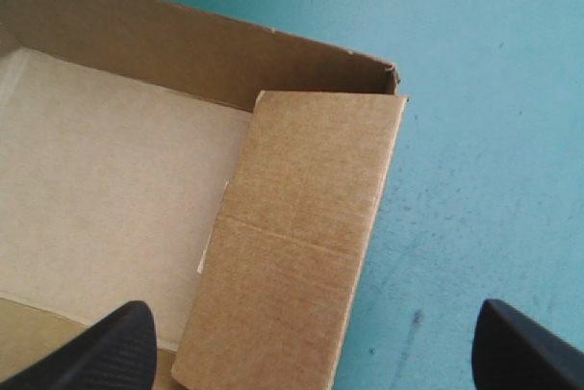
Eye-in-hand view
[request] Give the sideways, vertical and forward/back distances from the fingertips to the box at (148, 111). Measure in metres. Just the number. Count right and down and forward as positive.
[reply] -0.120, -0.016, +0.254
